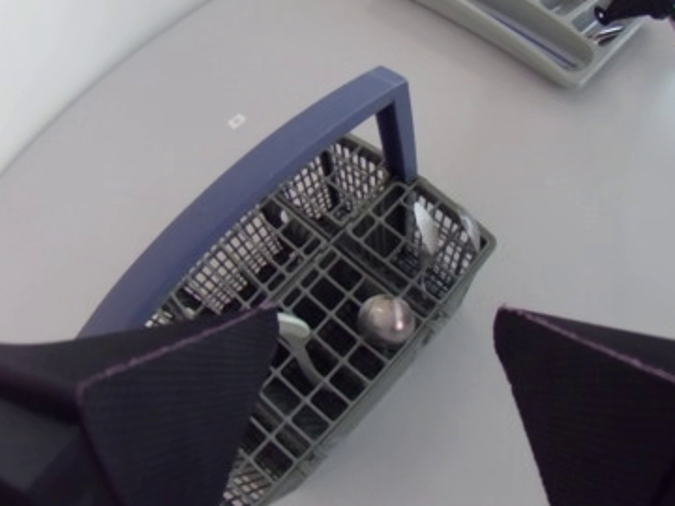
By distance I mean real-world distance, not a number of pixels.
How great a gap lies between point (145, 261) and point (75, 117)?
511 mm

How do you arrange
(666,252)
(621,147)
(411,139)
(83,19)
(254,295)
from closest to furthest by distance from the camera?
(411,139) → (254,295) → (666,252) → (621,147) → (83,19)

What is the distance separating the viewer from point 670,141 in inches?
14.64

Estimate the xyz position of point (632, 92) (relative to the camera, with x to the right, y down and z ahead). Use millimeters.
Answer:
(364, -193, 406)

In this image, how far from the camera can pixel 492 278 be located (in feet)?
1.13

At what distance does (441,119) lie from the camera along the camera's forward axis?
1.369 feet

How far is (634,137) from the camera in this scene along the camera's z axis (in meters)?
0.38

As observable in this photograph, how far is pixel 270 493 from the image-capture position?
0.20 m

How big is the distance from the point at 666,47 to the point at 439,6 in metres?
0.36

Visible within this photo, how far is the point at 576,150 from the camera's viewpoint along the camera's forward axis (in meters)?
0.38

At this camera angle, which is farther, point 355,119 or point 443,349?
point 443,349

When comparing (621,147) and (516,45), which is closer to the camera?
(621,147)

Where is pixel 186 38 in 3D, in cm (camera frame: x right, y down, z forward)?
(-22.8, -30.3, 53.5)

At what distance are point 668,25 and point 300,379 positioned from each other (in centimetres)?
73.1

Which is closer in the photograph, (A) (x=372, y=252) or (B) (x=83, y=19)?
(A) (x=372, y=252)

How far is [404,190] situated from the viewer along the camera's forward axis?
0.826 ft

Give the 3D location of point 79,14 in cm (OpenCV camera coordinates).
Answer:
(-37.3, -31.5, 44.3)

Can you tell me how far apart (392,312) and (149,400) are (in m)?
0.15

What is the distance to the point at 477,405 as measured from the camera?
305mm

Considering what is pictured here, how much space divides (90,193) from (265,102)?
0.771 feet

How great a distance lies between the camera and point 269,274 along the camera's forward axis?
24.6cm

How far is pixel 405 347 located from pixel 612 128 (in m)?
0.37

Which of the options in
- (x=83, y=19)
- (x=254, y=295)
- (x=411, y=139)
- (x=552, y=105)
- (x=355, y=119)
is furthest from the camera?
(x=83, y=19)
